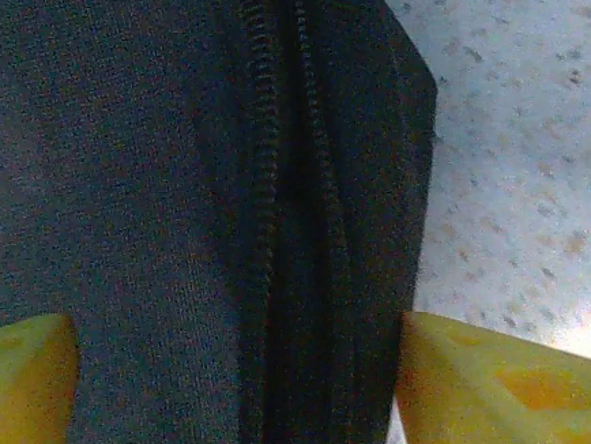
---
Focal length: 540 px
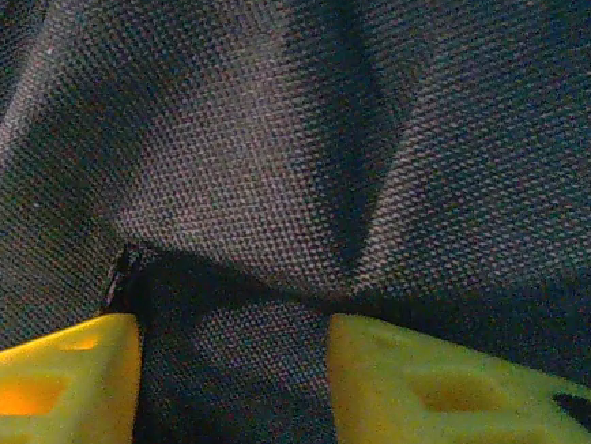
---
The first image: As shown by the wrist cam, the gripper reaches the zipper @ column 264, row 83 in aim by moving up.
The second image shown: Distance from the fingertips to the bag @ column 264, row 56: 5 centimeters.
